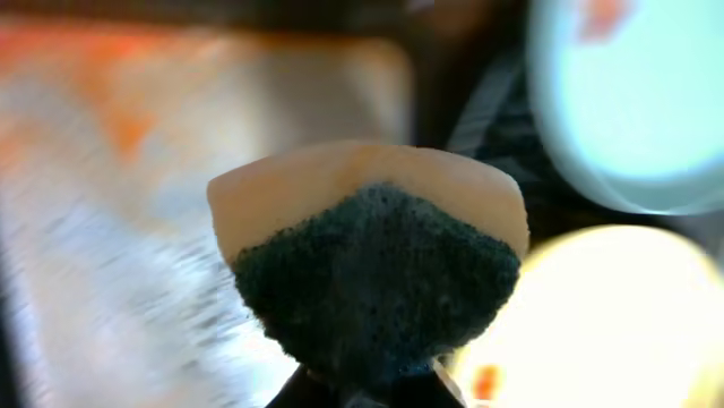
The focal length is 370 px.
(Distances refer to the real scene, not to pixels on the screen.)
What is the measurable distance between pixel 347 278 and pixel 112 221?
14.7 centimetres

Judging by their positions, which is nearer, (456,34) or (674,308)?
(456,34)

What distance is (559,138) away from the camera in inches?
6.73

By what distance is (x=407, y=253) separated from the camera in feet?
0.217

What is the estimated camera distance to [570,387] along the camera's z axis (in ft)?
0.701

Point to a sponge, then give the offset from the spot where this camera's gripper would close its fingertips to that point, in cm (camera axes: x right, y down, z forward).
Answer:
(373, 261), offset (0.3, -2.4, -3.0)

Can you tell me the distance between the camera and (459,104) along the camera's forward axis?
6.75 inches

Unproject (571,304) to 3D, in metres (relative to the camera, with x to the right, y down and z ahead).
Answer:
(0.115, 0.055, 0.202)

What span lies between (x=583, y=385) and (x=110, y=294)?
0.261 m

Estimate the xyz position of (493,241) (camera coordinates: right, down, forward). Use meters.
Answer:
(0.026, 0.007, 0.073)

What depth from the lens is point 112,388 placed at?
7.10 inches

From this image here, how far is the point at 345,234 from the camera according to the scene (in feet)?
0.215

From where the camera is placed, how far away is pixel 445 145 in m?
0.175

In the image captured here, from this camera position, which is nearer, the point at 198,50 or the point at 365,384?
the point at 365,384

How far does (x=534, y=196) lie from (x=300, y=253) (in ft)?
0.534

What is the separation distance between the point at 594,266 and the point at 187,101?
0.220m

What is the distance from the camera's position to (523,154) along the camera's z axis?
0.183 metres

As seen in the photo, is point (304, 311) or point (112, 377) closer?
point (304, 311)
